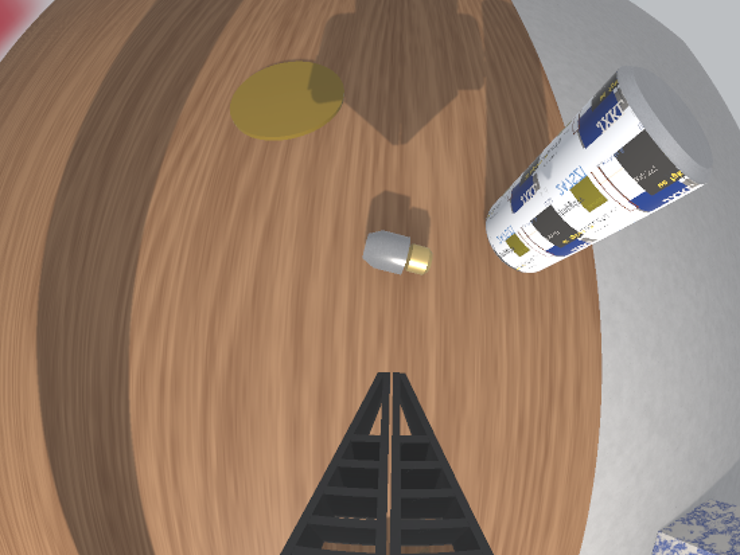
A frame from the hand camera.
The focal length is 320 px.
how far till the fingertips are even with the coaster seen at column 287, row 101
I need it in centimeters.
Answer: 17.9 centimeters
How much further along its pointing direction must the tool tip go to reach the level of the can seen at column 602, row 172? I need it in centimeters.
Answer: 4.5 centimeters
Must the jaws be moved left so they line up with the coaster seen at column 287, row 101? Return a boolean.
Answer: True
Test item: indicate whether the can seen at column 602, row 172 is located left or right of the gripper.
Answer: Right
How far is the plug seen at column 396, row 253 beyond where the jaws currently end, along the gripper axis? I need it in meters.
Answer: 0.086 meters
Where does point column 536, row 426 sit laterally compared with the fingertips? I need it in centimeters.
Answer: Right by 9.1 centimeters
